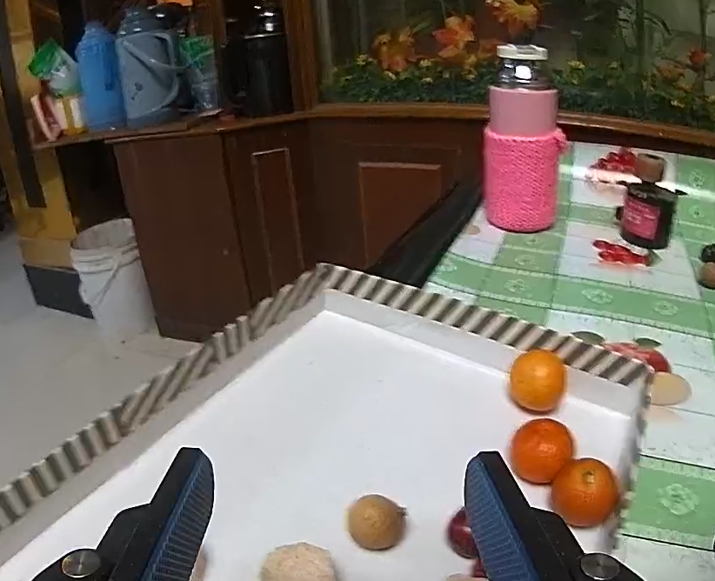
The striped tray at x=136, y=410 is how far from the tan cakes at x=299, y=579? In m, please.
0.120 m

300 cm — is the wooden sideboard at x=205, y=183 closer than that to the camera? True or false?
true

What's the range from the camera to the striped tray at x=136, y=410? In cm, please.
24.4 cm

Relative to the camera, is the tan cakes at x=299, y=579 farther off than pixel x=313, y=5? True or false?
false

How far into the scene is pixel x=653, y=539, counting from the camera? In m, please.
0.207 m

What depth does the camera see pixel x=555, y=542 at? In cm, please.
8.3 cm

